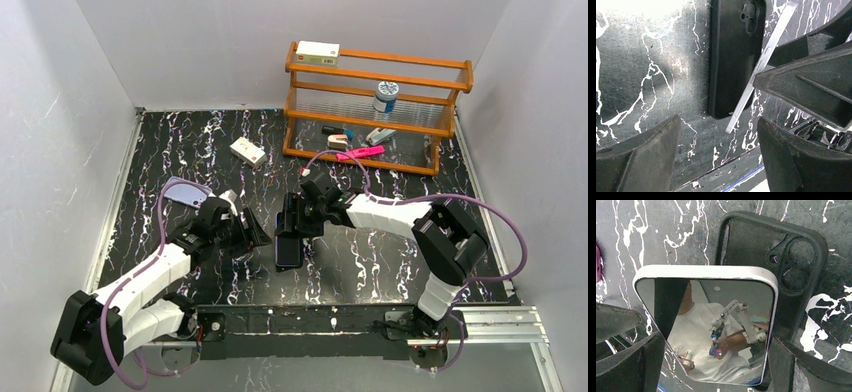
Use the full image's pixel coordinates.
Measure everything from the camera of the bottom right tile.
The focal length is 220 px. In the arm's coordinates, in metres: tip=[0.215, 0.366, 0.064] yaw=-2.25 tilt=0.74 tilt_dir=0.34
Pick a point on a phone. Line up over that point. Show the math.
Phone: at (714, 314)
Spot straight below the gripper: (716, 337)
Offset right in the image ≈ 0.011 m
Offset up in the image ≈ 0.028 m
Image right, in the arm's axes = (cos(yaw), sin(yaw)) = (cos(-2.25), sin(-2.25)) = (-0.628, -0.778)
Image up, in the arm's axes = (-sin(yaw), cos(yaw)) = (0.778, -0.628)
Move = offset right × image right + offset up × image up = 0.011 × (-0.628, -0.778) + 0.028 × (0.778, -0.628) = (0.015, -0.026) m
Goal = tip + move = (0.215, 0.366) + (0.015, -0.026) = (0.230, 0.340) m
Length of the move = √(0.015² + (-0.026)²) = 0.030 m
Already lined up (within 0.02 m)? 0.030 ≥ 0.02, so no
